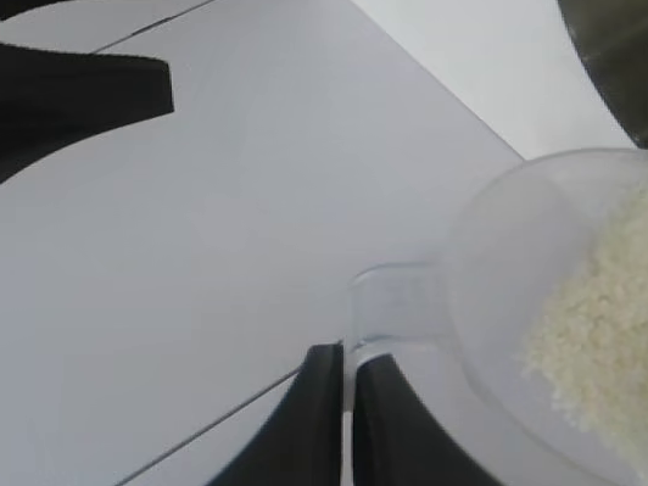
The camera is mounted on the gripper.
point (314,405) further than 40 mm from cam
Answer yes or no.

Yes

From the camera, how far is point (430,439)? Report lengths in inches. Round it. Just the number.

3

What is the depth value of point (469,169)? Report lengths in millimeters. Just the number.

521

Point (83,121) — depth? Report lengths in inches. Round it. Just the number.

7

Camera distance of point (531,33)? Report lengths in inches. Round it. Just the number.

16

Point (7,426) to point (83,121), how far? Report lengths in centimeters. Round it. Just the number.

32

